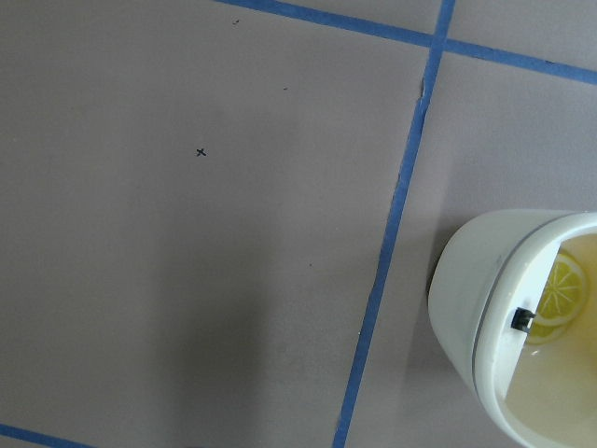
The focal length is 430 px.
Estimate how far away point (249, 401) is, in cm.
37.1
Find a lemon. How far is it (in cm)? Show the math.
Position in the image: (564, 294)
Opposite edges: (554, 326), (576, 261)
Span in pixels = √((576 − 554)² + (326 − 261)²) = 69 px
Actual span ≈ 5.5 cm
Depth = focal length × actual span / span in pixels = 430 × 5.5 / 69 = 34.3 cm
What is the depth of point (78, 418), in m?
0.377
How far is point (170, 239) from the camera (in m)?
0.362
